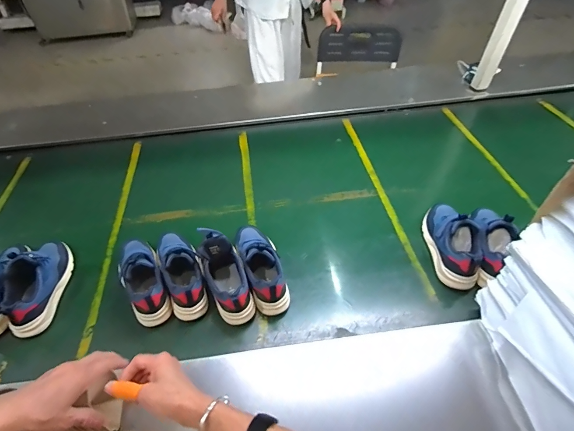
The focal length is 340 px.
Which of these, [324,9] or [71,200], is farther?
[324,9]

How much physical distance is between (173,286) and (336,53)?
1440 mm

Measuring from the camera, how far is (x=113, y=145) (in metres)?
1.035

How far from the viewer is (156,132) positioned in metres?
1.070

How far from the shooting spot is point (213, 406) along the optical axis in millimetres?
398

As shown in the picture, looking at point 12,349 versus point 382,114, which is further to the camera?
point 382,114

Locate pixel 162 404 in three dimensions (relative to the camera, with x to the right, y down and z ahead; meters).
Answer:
(-0.152, 0.230, 0.397)

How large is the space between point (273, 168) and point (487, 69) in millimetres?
793

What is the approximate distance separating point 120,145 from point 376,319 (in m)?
0.900

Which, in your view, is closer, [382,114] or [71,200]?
[71,200]

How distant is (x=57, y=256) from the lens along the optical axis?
70.5cm

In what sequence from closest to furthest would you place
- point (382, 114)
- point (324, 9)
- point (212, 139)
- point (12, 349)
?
point (12, 349) < point (212, 139) < point (382, 114) < point (324, 9)

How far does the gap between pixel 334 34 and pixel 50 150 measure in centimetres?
128.8

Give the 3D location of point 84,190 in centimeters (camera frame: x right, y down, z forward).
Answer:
(-57.6, -7.0, 90.7)

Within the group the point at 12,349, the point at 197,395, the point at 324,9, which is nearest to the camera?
the point at 197,395

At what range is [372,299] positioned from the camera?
72.8 cm

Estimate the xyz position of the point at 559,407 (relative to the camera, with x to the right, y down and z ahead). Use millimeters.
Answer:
(384, 273, 521)

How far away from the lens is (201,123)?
3.668ft

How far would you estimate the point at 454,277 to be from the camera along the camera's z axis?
0.727m

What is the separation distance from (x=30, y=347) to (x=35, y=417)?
355mm

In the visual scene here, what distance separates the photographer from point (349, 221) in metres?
0.860

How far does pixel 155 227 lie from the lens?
82.7cm

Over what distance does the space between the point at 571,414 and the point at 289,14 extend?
5.869 ft
